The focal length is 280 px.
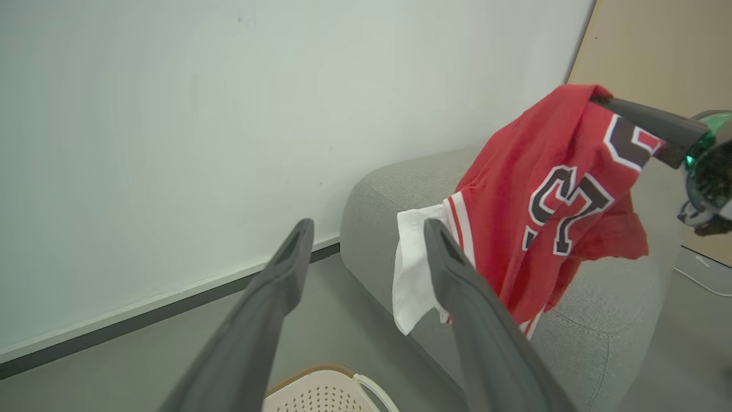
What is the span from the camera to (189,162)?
504mm

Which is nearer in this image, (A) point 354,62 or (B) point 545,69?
(A) point 354,62

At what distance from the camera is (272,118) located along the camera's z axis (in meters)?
0.561

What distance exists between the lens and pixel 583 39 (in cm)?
113.8

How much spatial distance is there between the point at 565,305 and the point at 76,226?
0.761m

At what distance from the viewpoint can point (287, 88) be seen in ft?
1.814

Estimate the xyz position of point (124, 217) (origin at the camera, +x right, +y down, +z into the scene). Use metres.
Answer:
(-0.441, 0.000, 0.478)

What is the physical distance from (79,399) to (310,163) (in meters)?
0.625

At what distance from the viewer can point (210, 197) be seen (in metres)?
0.556

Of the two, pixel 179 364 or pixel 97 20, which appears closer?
pixel 97 20

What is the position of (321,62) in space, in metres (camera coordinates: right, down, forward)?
(-0.099, -0.325, 0.570)

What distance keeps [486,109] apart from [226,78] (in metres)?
0.863

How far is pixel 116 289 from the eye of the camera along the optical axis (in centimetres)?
52.0

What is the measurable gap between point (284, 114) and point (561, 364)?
2.053 feet

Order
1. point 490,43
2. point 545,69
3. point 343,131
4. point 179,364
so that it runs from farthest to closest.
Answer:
1. point 545,69
2. point 490,43
3. point 343,131
4. point 179,364

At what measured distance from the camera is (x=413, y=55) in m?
0.698

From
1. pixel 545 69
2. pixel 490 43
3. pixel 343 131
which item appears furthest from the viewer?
pixel 545 69

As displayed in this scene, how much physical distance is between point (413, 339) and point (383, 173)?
1.152 ft

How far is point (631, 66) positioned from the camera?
1.053 metres

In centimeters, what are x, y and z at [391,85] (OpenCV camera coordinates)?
(5.9, -33.8, 70.0)

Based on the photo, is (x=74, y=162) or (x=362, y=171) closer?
(x=74, y=162)

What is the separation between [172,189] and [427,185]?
0.489m

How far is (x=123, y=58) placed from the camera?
0.387 meters
